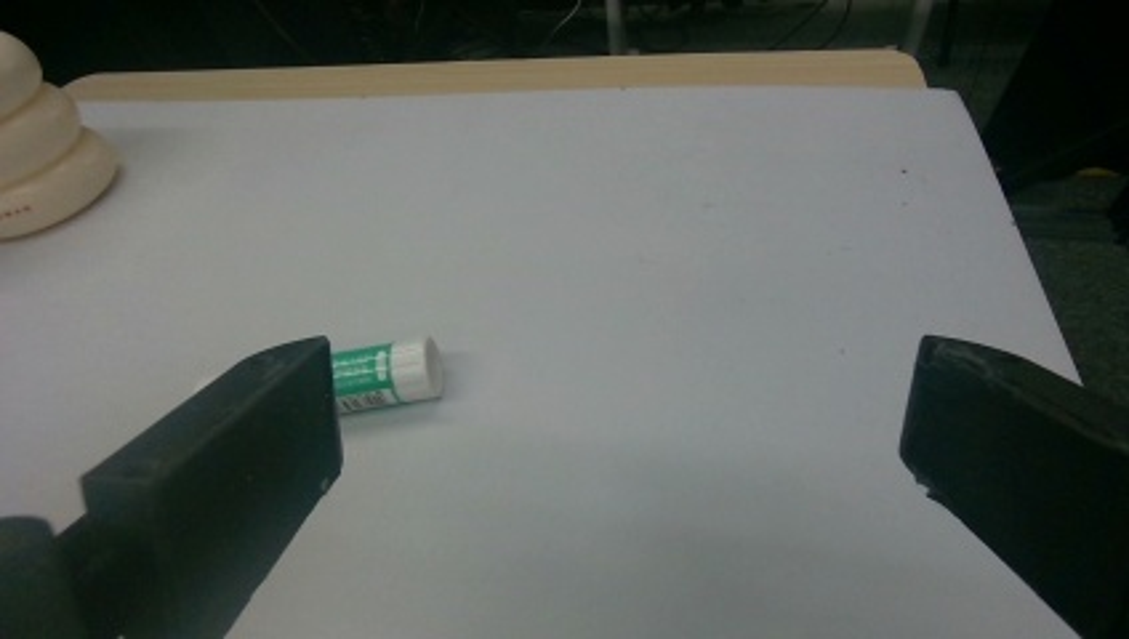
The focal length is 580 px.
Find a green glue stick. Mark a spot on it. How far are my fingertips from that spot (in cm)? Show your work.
Where the fingertips would meet: at (609, 352), depth ~ 11.2 cm
Green glue stick: at (387, 374), depth ~ 22.5 cm
Forward = object depth - fingertip depth = 22.5 - 11.2 = 11.3 cm
Right of the fingertips ~ -7.7 cm
Down from the fingertips ~ 1.5 cm
Total distance = sqrt(forward**2 + right**2 + down**2) = sqrt(11.3**2 + (-7.7)**2 + 1.5**2) = 13.8 cm
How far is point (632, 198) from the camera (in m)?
0.31
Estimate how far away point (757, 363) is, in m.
0.23
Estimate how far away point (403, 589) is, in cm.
19.2
